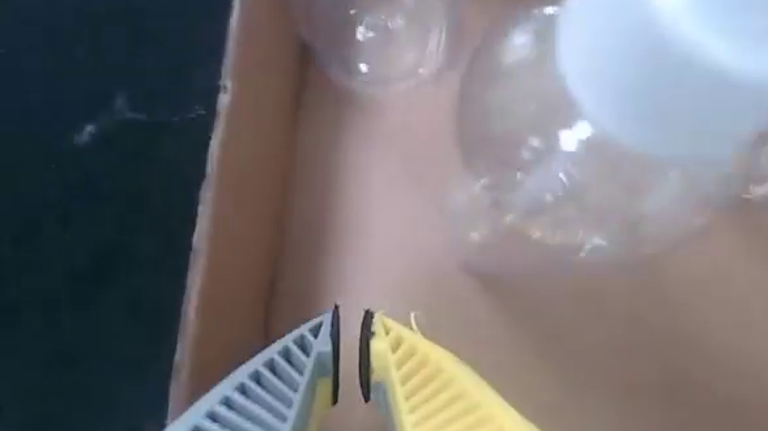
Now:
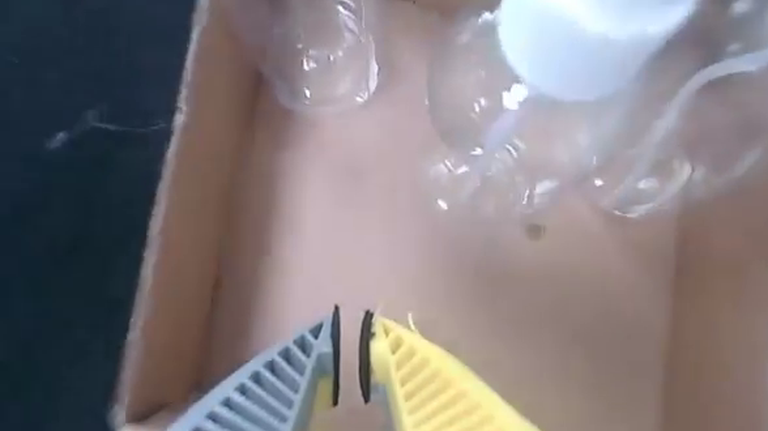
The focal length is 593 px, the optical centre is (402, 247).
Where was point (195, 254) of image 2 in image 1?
[244, 258]
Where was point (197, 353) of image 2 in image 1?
hidden
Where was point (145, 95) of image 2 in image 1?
[181, 79]
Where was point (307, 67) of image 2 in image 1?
[362, 36]
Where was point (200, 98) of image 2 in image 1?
[246, 73]
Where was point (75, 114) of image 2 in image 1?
[104, 102]
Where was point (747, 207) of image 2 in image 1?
out of view
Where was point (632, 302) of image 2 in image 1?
[758, 302]
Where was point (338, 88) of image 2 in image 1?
[399, 62]
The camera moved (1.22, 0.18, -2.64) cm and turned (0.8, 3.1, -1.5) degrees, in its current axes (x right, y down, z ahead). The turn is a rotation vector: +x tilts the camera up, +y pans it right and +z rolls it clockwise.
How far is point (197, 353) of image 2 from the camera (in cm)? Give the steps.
In image 1: hidden, so can't triangulate
Estimated depth ≈ 18.1 cm
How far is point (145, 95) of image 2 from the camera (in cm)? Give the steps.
In image 1: (181, 79)
Lens distortion: small
Corrected for the turn = (181, 79) rotated by (-0.8, -3.1, 1.5) degrees = (149, 78)
Disparity in y = 78 - 95 = -17 px
Pixels from centre = 78 - 247 = -169 px
Depth = (focal length · move down - pixels from centre · move ahead) / disparity = (593 · 0.18 - (-169) · (-2.64)) / (-17) = (106.74 - 446.16) / (-17) = -339.42 / (-17) = 20.0 cm
